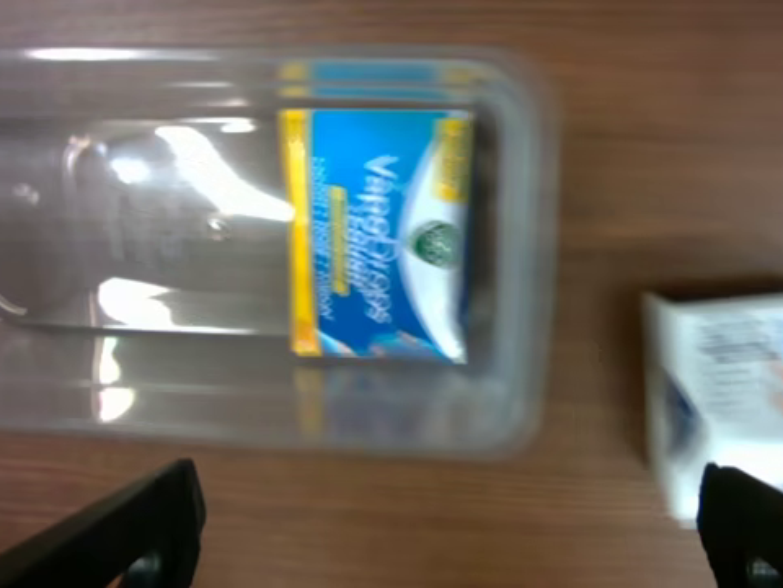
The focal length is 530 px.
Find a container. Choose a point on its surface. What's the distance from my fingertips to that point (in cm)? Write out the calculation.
Where the fingertips would meet: at (462, 486), depth ~ 9.5 cm
Container: at (118, 285), depth ~ 28.5 cm
Forward = object depth - fingertip depth = 28.5 - 9.5 = 19.0 cm
Right of the fingertips ~ -18.7 cm
Down from the fingertips ~ -3.9 cm
Distance = sqrt(forward**2 + right**2 + down**2) = sqrt(19.0**2 + (-18.7)**2 + (-3.9)**2) = 26.9 cm
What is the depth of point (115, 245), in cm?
28.0
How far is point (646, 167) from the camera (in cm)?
25.4
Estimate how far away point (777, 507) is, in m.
0.074
